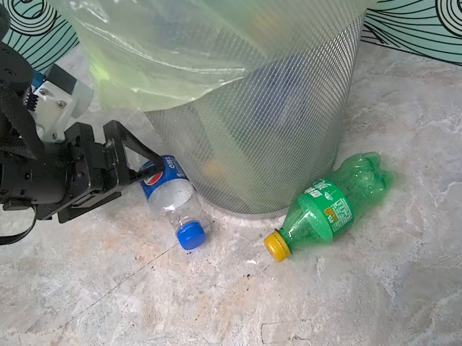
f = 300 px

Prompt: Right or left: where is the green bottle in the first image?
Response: right

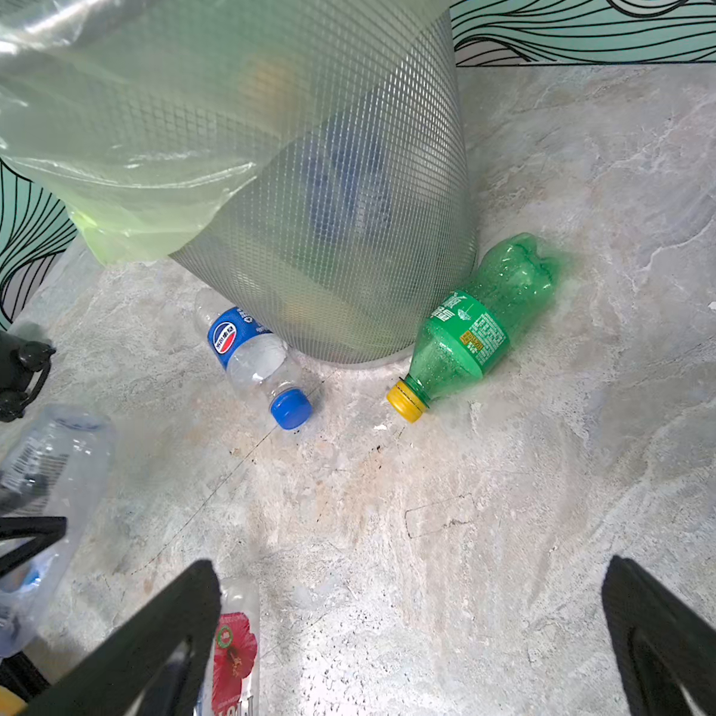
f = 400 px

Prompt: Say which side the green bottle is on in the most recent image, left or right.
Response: right

